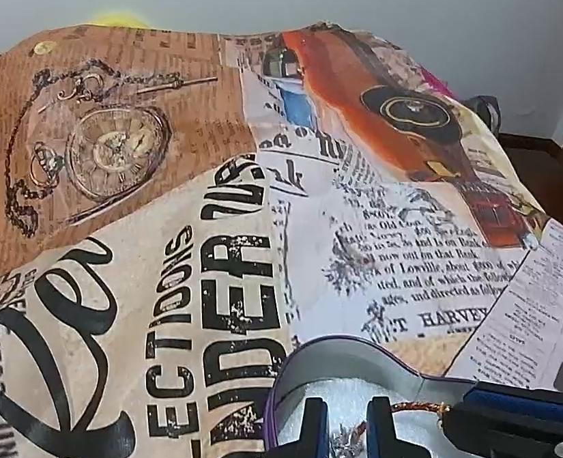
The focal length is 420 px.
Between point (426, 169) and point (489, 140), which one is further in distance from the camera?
point (489, 140)

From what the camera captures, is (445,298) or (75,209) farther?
(75,209)

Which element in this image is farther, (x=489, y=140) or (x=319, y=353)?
(x=489, y=140)

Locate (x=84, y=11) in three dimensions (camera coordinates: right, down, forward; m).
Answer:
(-0.628, -0.693, 1.073)

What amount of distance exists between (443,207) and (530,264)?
79mm

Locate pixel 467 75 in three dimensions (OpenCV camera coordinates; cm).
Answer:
(75.0, -68.4, 157.7)

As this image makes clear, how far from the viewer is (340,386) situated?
15.9 cm

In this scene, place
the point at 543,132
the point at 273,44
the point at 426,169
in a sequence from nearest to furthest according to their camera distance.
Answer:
the point at 426,169 → the point at 273,44 → the point at 543,132

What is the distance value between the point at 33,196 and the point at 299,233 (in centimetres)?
32.5

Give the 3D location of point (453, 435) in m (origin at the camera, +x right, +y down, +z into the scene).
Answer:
(0.058, 0.069, 0.122)

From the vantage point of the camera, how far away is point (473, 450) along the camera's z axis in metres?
0.11

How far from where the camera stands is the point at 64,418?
0.17 meters

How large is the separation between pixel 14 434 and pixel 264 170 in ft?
0.82

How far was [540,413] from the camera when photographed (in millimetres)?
104

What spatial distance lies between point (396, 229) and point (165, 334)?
164 mm

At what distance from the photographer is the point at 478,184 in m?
0.36

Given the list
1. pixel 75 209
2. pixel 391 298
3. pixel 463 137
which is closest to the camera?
pixel 391 298

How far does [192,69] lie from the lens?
0.53 m

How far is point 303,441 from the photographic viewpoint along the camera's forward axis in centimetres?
9.1

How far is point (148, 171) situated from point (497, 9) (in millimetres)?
1596

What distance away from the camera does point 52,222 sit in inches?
15.80

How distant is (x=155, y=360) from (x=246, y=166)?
0.19m

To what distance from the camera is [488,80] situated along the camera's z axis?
161.2 cm
